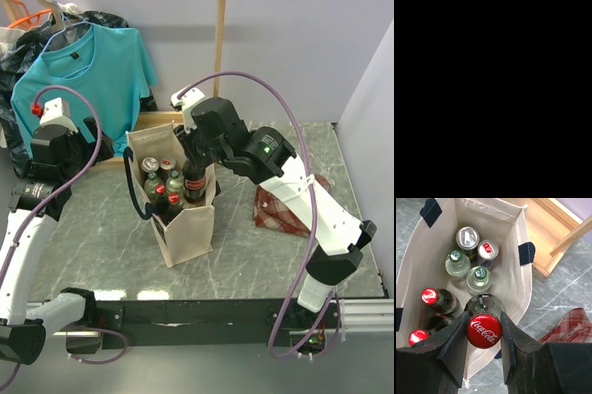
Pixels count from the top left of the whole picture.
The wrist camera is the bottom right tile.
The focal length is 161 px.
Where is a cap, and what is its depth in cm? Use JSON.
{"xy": [483, 330], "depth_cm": 12.1}
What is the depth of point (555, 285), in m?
0.549
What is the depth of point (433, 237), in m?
0.308
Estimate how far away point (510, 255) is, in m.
0.345
